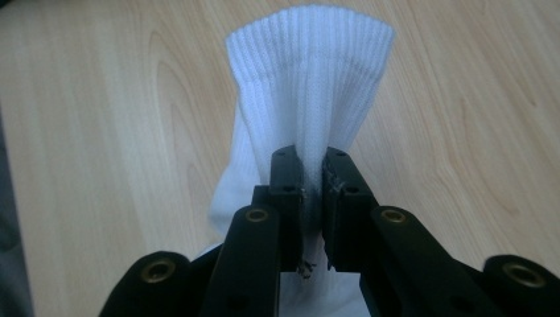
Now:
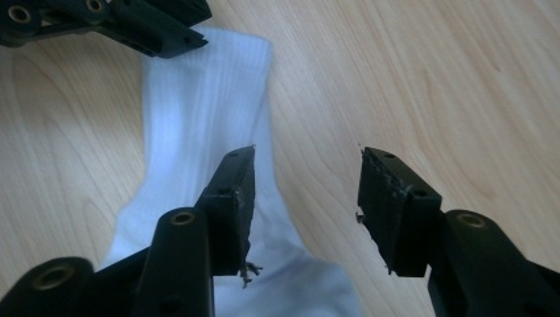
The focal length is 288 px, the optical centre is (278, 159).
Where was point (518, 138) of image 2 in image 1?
[548, 166]
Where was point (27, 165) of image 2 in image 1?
[156, 135]
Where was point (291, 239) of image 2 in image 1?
hidden
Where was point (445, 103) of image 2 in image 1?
[478, 128]
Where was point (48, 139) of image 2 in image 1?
[171, 119]
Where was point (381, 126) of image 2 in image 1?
[417, 140]
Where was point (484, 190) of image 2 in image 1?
[507, 207]
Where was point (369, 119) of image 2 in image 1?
[407, 133]
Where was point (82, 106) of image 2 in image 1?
[196, 99]
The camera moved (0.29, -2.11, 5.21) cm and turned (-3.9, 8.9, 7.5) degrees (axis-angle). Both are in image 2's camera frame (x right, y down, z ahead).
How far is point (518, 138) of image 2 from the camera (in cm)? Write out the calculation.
In image 1: (548, 166)
Lens distortion: small
Without the rotation = (548, 166) rotated by (3.9, -8.9, -7.5) degrees = (473, 118)
Shift in x = 473 - 518 = -45 px
Pixels from centre = 473 - 278 = 195 px
Depth = (focal length · move right - pixels from centre · move ahead) / shift = (288 · 0.29 - 195 · 5.21) / (-45) = (83.52 - 1015.95) / (-45) = -932.43 / (-45) = 20.7 cm
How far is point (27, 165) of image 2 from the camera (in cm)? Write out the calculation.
In image 1: (156, 135)
Lens distortion: small
Without the rotation = (156, 135) rotated by (3.9, -8.9, -7.5) degrees = (94, 133)
Shift in x = 94 - 27 = 67 px
Pixels from centre = 94 - 278 = -184 px
Depth = (focal length · move right - pixels from centre · move ahead) / shift = (288 · 0.29 - (-184) · 5.21) / 67 = (83.52 - (-958.64)) / 67 = 1042.16 / 67 = 15.6 cm
